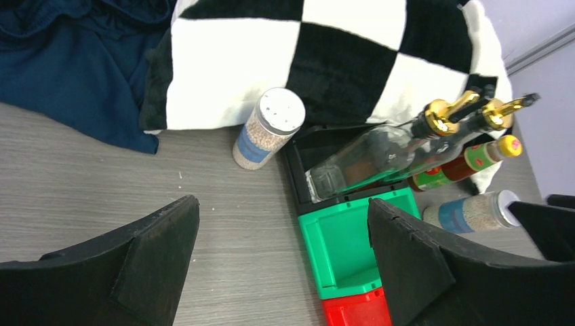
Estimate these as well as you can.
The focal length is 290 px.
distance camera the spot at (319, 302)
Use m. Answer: 0.43
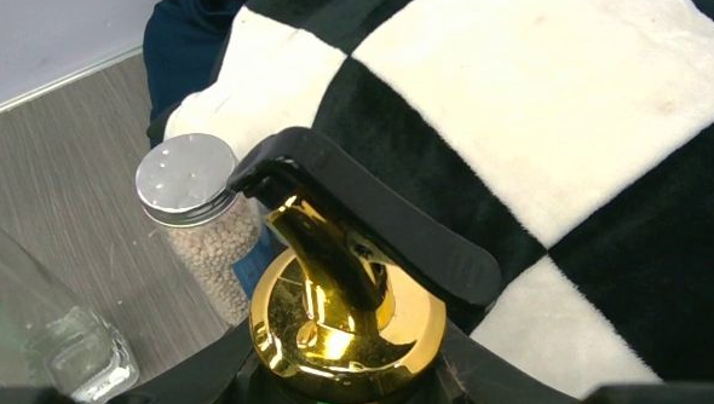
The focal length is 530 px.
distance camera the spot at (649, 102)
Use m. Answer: 0.21
